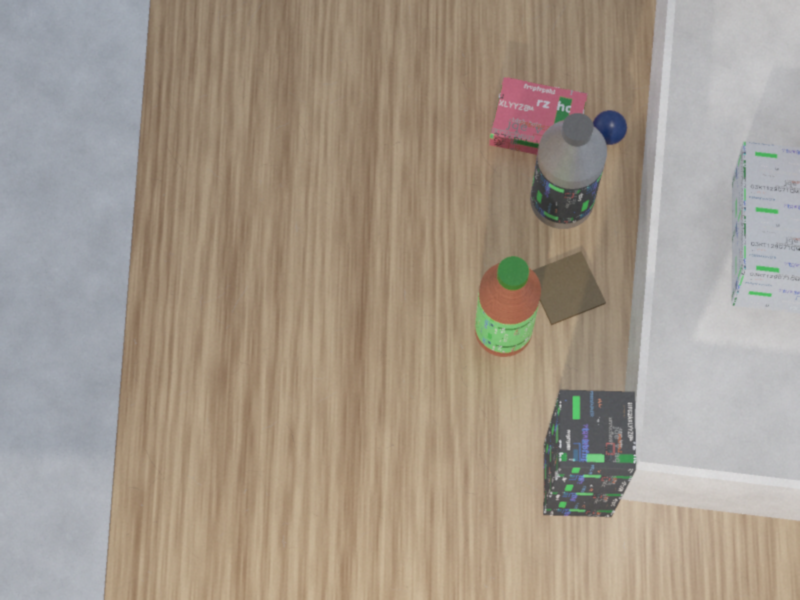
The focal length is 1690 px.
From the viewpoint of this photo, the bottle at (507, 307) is 1.62 meters away.
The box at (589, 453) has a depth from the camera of 1.51 meters.
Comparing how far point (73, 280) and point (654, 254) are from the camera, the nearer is point (654, 254).
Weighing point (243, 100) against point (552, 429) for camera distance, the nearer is point (552, 429).
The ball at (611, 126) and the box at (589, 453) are 0.43 meters apart.
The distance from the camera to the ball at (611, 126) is 1.79 meters.
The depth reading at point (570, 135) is 1.63 meters.
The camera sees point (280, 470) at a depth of 1.70 meters.
